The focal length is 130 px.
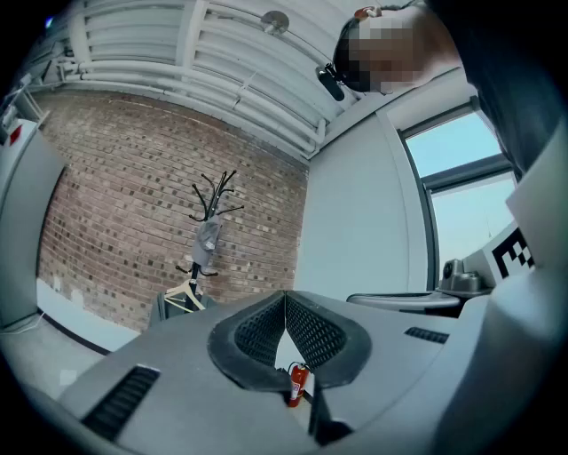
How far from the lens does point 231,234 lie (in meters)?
1.13

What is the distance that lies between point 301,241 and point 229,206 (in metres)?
0.86

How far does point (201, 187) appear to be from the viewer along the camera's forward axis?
104.6 cm

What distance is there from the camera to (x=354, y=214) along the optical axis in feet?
3.56

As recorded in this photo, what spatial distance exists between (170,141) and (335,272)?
6.309ft

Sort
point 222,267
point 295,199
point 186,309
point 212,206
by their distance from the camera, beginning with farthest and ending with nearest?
point 295,199, point 222,267, point 212,206, point 186,309

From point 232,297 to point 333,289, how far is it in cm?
86.0

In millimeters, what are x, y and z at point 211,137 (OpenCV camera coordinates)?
(-750, -923, 1149)

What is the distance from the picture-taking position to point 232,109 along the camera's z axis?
1100mm

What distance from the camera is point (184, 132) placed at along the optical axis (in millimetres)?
991

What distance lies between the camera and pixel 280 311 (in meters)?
0.10

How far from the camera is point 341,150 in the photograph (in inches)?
56.25

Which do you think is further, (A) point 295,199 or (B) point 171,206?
(A) point 295,199

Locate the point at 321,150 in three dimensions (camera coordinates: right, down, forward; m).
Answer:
(0.547, -1.087, 1.749)

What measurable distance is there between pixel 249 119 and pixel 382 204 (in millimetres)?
1560

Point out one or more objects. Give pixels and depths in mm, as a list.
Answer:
- grey cap (207, 241): 638 mm

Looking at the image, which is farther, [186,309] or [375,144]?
[375,144]

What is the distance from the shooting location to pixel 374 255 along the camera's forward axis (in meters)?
0.85
